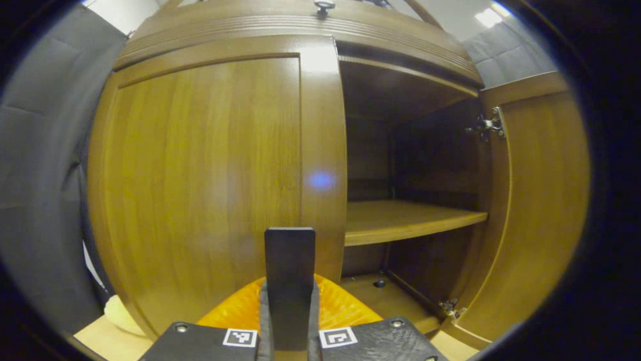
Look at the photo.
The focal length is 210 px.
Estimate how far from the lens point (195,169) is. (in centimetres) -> 15.3 centimetres
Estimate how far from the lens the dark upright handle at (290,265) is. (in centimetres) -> 11.9 centimetres
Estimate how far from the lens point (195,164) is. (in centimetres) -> 15.3 centimetres
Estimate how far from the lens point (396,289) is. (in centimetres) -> 51.4 centimetres
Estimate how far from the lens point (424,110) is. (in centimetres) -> 43.2 centimetres
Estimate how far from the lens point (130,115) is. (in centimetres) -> 14.0 centimetres
